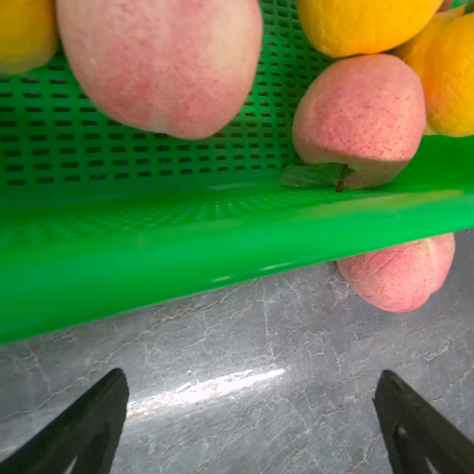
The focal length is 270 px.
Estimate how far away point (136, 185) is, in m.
0.147
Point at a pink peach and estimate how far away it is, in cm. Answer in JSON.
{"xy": [164, 60], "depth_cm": 9.3}
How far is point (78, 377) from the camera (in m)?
0.137
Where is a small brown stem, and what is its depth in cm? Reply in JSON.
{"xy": [345, 168], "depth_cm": 15.8}
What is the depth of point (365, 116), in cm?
13.7
